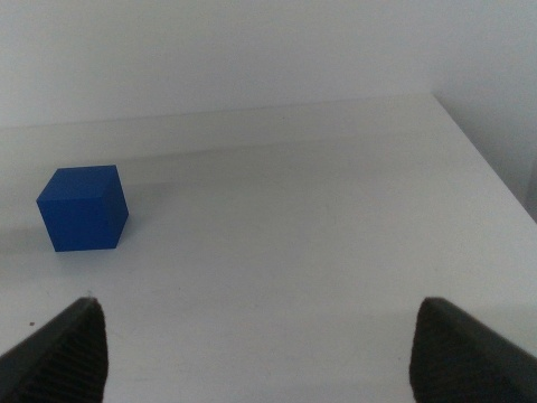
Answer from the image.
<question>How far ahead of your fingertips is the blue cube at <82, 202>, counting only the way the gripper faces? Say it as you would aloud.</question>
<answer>Two hundred sixty-six millimetres.</answer>
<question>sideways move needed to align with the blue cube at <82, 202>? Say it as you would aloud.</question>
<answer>Left one hundred twenty-four millimetres.</answer>
